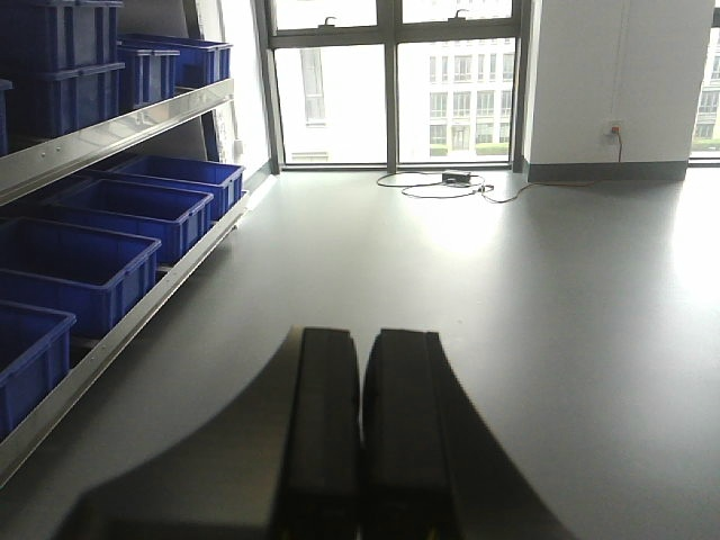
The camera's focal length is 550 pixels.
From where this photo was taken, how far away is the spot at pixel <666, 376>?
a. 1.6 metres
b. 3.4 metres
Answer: a.
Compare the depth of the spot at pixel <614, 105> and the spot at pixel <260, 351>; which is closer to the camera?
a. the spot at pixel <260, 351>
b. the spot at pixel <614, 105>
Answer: a.
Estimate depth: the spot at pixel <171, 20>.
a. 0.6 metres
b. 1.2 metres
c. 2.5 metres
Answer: c.
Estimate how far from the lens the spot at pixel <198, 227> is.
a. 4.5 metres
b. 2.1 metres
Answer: b.
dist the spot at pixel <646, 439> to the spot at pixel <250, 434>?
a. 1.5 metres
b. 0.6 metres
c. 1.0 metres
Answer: a.
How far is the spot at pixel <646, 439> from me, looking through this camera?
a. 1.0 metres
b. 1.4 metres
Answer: b.
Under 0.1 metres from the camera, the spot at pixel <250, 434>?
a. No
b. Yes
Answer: b.
